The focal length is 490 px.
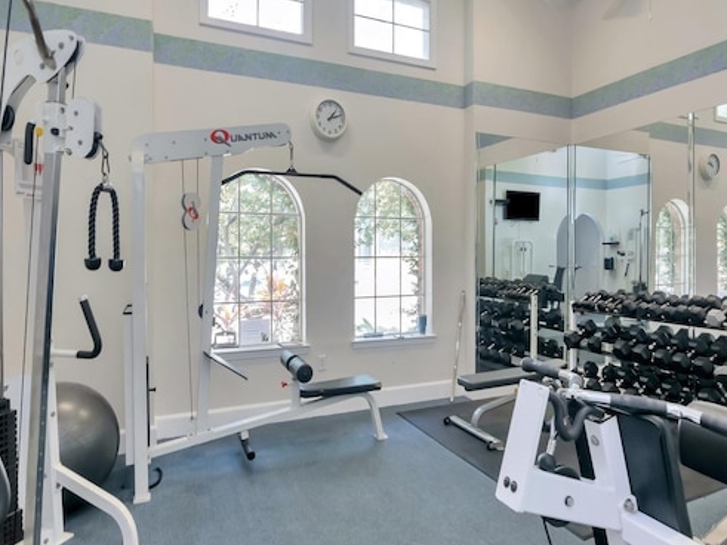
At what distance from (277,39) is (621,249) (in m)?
3.48

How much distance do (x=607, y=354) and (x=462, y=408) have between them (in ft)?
4.00

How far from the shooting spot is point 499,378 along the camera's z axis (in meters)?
3.42

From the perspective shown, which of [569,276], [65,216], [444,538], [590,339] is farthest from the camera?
[569,276]

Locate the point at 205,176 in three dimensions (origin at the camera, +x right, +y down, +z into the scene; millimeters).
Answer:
(-1132, -695, 3588)

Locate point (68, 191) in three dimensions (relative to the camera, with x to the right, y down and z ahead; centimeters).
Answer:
(-182, -51, 315)

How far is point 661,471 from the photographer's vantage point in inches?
46.3

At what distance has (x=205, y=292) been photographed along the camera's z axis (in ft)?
9.57

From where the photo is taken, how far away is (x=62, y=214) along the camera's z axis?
3.16 meters

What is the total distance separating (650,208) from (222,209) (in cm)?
356

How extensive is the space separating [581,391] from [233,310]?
10.3 ft

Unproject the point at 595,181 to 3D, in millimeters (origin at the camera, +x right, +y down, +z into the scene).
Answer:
(2209, -868, 4507)

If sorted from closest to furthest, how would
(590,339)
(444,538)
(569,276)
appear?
(444,538) < (590,339) < (569,276)

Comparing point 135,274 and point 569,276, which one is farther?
point 569,276

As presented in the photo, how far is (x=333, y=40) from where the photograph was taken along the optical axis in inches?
155

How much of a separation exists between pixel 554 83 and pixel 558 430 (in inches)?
176

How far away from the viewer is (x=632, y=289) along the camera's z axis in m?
4.23

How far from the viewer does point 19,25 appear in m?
3.07

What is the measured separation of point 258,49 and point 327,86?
1.92 ft

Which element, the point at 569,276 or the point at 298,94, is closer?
the point at 298,94

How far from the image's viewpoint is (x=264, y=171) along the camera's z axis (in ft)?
11.4

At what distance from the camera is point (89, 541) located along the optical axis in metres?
2.34

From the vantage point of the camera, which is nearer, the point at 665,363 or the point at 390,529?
the point at 390,529
